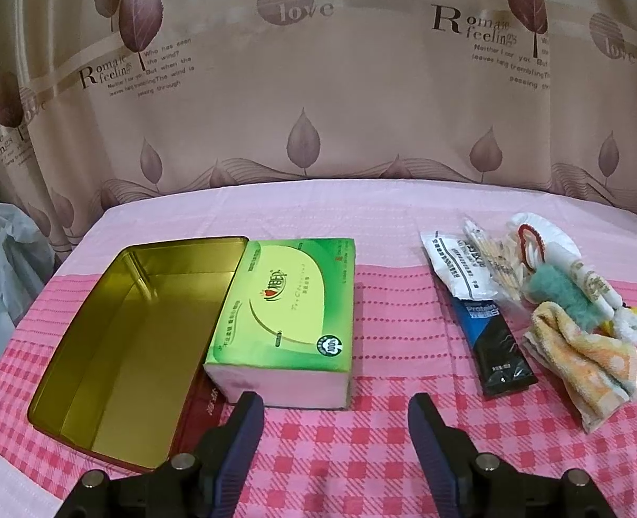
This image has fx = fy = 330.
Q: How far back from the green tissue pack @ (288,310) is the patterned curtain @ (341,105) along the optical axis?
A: With the green tissue pack @ (288,310) set to zero depth, the patterned curtain @ (341,105) sits at 22.4 cm.
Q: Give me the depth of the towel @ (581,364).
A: The z-distance from the camera to the towel @ (581,364) is 18.4 cm.
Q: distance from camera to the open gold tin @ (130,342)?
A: The depth of the open gold tin @ (130,342) is 29.6 cm.
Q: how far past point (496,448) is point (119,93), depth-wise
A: The depth offset of point (119,93) relative to point (496,448) is 25.6 cm.
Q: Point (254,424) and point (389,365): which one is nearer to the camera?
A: Of point (254,424) and point (389,365), the lower depth value goes to point (254,424).
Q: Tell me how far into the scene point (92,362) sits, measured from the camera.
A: Point (92,362) lies at roughly 27.3 cm from the camera.
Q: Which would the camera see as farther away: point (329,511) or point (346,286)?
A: Comparing how far point (329,511) and point (346,286) are from the camera, the farther is point (346,286).
